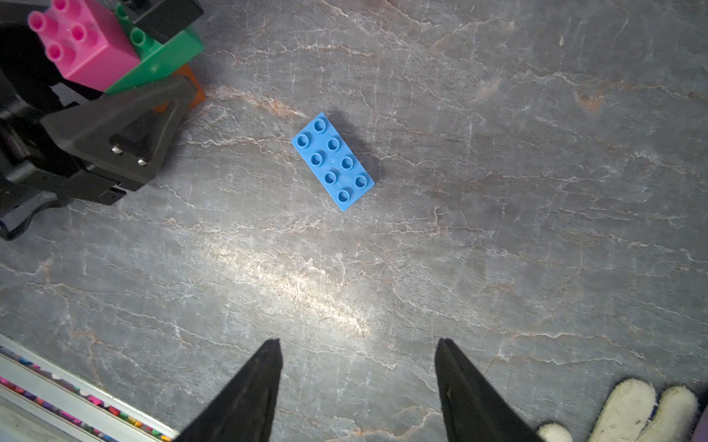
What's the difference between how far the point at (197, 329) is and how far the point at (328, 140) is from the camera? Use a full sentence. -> Depth-wise, the point at (197, 329) exceeds the point at (328, 140) by 4.5 cm.
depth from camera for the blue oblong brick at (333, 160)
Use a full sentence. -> The depth of the blue oblong brick at (333, 160) is 18.4 cm.
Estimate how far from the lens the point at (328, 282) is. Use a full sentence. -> The point at (328, 282) has a depth from the camera of 21.2 cm.
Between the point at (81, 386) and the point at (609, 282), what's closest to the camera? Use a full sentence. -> Of the point at (81, 386) and the point at (609, 282), the shallower in depth is the point at (609, 282).
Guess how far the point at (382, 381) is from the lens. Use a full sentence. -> Looking through the camera, the point at (382, 381) is about 21.6 cm away.
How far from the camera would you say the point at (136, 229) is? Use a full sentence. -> From where the picture was taken, the point at (136, 229) is about 21.9 cm away.
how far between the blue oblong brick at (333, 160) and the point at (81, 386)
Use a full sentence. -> The segment joining the blue oblong brick at (333, 160) and the point at (81, 386) has a length of 31.9 cm.
